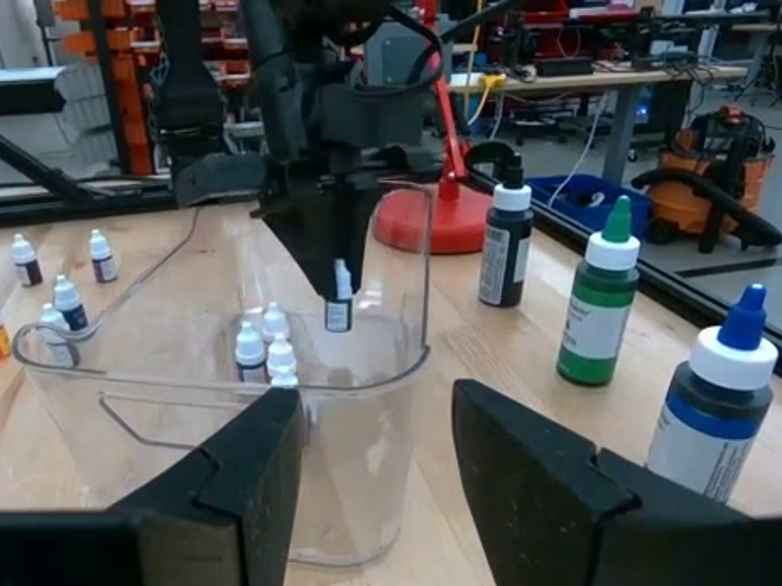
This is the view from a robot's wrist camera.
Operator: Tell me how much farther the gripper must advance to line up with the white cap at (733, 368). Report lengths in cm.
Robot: approximately 9.7 centimeters
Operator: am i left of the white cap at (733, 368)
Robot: yep
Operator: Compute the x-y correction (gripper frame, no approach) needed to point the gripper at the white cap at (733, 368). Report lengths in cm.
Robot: 15.2 centimeters right / 4.3 centimeters down
